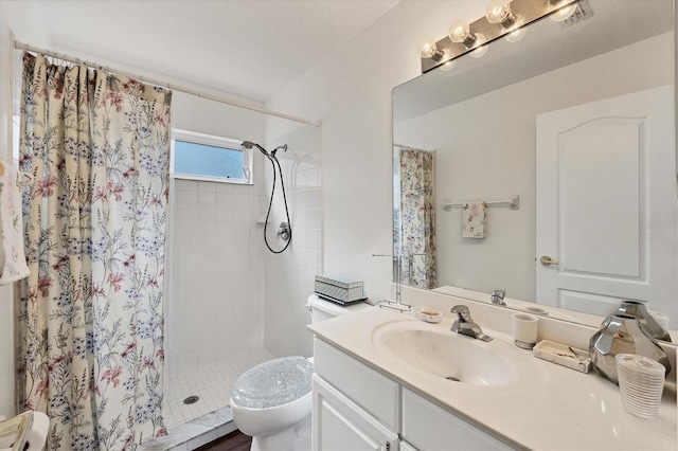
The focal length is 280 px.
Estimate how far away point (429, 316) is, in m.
1.191
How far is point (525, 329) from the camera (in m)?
0.945
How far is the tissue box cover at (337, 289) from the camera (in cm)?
160.2
